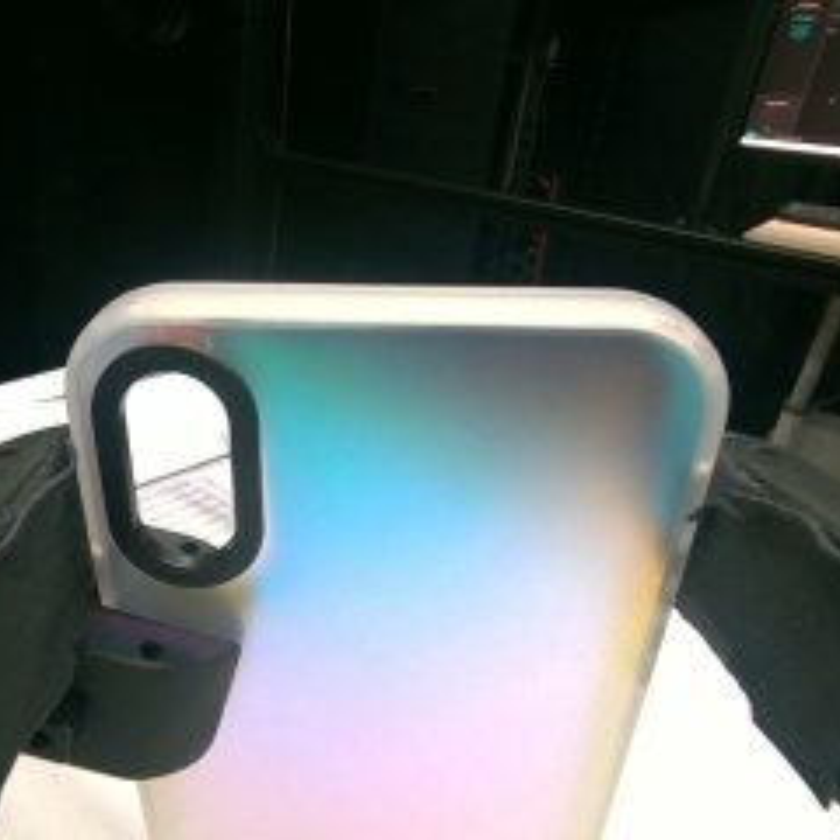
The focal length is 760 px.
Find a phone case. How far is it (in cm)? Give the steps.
Location: (477, 428)
Edges: (96, 561), (680, 561)
Span in the image = 680 - 96 = 584 px
True span ~ 6.8 cm
Depth = focal length * true span / span in the image = 760 * 6.8 / 584 = 8.8 cm
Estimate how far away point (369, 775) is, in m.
0.106
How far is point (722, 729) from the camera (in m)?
0.311
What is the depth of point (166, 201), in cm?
127.7
